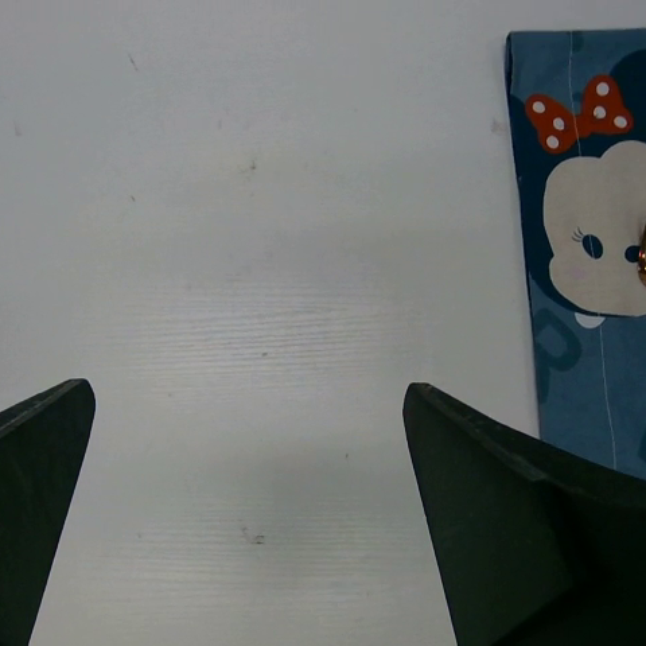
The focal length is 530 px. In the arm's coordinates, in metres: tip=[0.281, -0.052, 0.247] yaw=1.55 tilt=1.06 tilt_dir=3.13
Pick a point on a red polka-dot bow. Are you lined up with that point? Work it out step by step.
Red polka-dot bow: at (603, 115)
Going straight down, the gripper lands at: (267, 412)
Error right in the picture ≈ 0.257 m
Error up in the picture ≈ 0.223 m
Picture right, in the arm's axes = (cos(yaw), sin(yaw)) = (cos(1.55), sin(1.55)) = (0.021, 1.000)
Picture up, in the arm's axes = (-sin(yaw), cos(yaw)) = (-1.000, 0.021)
Move = error right × picture right + error up × picture up = 0.257 × (0.021, 1.000) + 0.223 × (-1.000, 0.021) = (-0.218, 0.262) m
Goal = tip + move = (0.281, -0.052) + (-0.218, 0.262) = (0.063, 0.210) m
Length of the move = √((-0.218)² + 0.262²) = 0.341 m
Lined up (within 0.02 m)? 0.341 ≥ 0.02, so no
